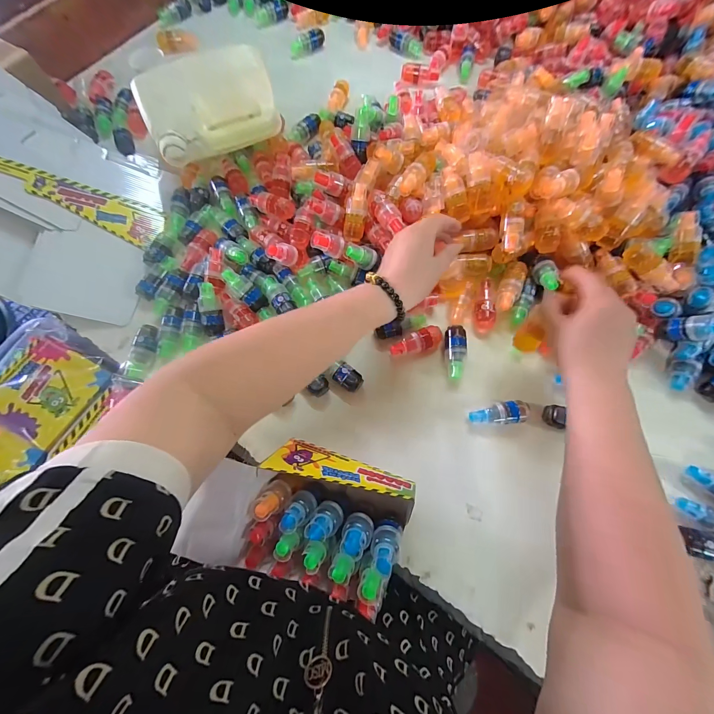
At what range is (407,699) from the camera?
215 mm

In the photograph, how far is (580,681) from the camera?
22.0 centimetres

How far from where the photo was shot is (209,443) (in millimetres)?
250

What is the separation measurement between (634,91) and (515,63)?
227 millimetres

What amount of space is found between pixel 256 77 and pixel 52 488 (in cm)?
54.8

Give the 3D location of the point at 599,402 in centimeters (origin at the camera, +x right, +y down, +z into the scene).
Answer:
(22.5, 4.3, 29.1)

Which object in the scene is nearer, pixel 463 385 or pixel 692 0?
pixel 463 385

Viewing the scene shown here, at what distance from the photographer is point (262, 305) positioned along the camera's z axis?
470 millimetres

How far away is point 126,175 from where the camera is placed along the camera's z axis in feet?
1.774

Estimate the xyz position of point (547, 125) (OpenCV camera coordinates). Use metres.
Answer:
(0.276, -0.336, 0.455)

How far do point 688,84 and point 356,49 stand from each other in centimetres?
64.2

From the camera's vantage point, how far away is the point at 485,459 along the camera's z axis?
0.416 metres

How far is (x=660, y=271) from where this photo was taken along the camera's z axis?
0.418 meters

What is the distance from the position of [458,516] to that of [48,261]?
682 mm

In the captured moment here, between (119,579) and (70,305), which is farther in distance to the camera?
(70,305)

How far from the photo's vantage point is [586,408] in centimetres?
29.6

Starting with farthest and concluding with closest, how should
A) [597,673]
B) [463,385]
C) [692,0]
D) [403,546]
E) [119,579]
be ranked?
[692,0] → [463,385] → [403,546] → [597,673] → [119,579]

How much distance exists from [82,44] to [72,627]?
99.5 cm

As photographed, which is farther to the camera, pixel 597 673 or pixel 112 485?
pixel 597 673

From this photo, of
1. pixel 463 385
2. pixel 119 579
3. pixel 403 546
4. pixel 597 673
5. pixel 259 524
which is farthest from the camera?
pixel 463 385

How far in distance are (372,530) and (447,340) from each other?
0.870 ft

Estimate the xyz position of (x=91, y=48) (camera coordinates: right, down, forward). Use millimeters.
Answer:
(-546, -634, 645)

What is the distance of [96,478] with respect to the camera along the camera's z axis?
0.563 ft
